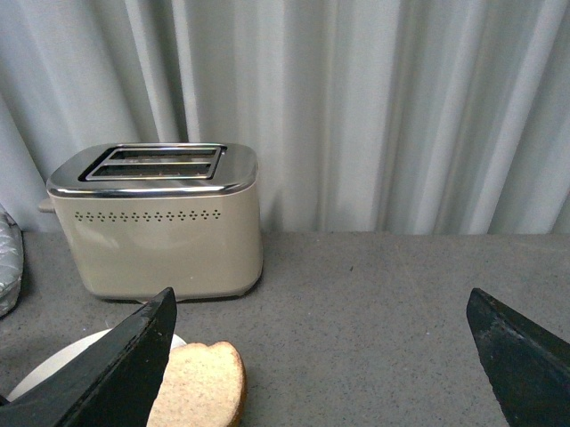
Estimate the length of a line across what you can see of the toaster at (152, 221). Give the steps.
Real span ≈ 23.8 cm
Edges: (62, 225), (259, 218)
Span in pixels = √((259 - 62)² + (225 - 218)²) = 197 px
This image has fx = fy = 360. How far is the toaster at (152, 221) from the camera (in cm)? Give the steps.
Distance = focal length × real span / span in pixels = 360 × 23.8 / 197 = 43.5 cm
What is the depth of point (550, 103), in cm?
55.7
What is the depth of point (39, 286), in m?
0.530
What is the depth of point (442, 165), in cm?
59.5
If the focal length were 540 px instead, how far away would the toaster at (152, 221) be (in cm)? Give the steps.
Distance = focal length × real span / span in pixels = 540 × 23.8 / 197 = 65.2 cm
